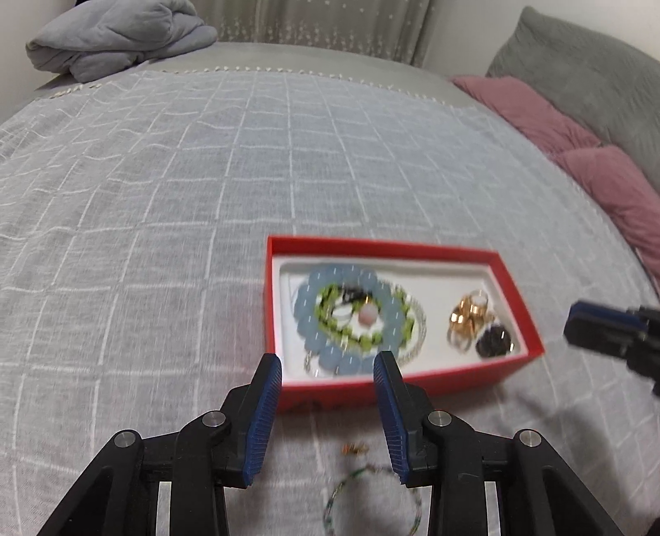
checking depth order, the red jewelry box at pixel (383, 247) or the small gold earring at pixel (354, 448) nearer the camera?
small gold earring
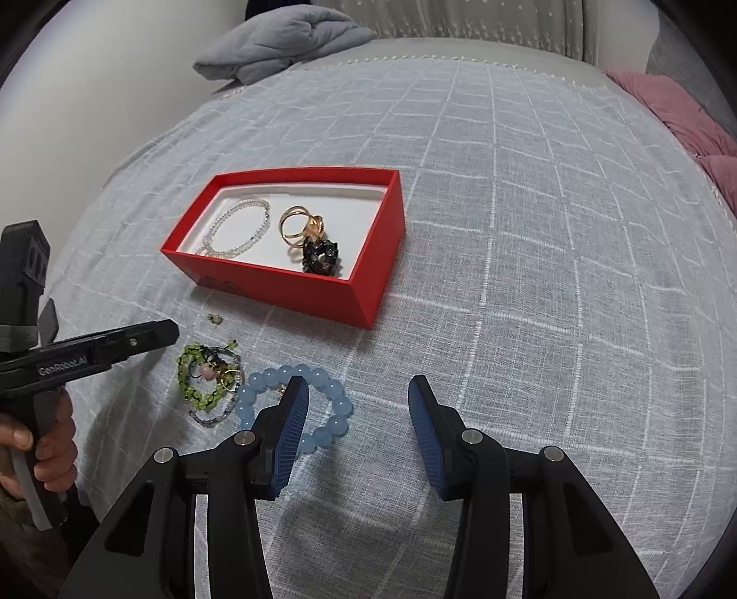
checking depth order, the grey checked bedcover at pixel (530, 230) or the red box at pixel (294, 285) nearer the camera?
red box
